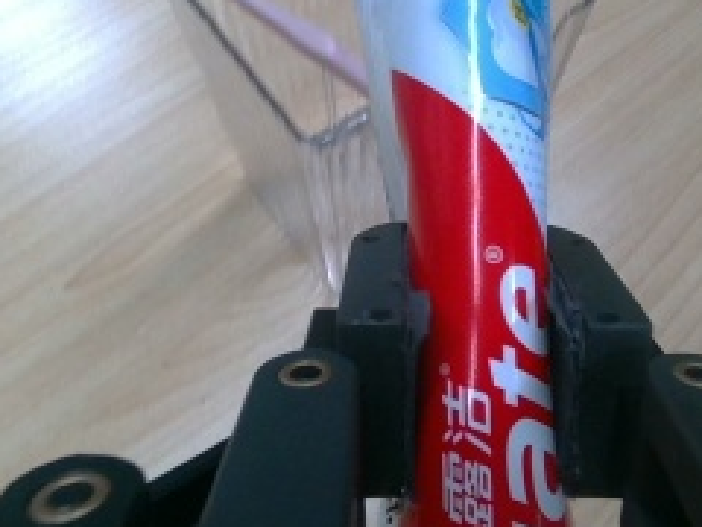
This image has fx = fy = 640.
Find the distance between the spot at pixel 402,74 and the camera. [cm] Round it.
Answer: 10 centimeters
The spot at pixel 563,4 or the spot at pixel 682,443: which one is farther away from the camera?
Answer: the spot at pixel 563,4
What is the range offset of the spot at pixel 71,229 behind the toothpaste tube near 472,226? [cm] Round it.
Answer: 20 centimeters
